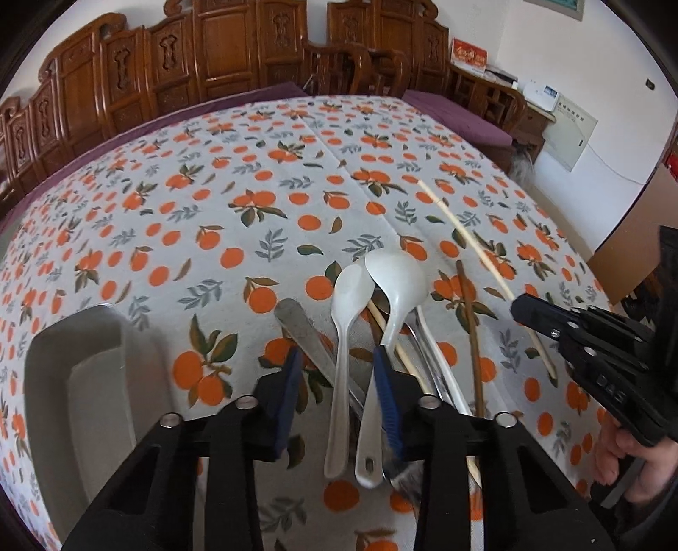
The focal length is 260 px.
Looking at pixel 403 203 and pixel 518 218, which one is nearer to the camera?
pixel 403 203

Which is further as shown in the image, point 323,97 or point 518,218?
point 323,97

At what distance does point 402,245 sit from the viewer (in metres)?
0.23

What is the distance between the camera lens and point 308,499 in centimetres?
11.4

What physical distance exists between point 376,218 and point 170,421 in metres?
0.23

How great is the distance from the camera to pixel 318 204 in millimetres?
248

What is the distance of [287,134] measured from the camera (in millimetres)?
339

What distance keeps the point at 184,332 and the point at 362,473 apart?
0.493 ft

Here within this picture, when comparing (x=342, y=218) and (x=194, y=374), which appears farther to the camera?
(x=342, y=218)

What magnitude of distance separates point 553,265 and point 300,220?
307mm

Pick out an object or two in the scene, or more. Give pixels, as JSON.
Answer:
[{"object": "white wall", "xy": [551, 43]}]

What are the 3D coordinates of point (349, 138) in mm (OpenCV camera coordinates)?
(17, -222, 342)

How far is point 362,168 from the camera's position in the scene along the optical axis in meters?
0.29

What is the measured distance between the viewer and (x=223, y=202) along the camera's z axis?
0.791 ft

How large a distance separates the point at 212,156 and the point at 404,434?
1.226 ft

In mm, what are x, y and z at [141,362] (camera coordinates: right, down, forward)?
(-113, 43, 114)

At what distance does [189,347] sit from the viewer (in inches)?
6.23

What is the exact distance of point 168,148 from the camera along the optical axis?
0.32 m
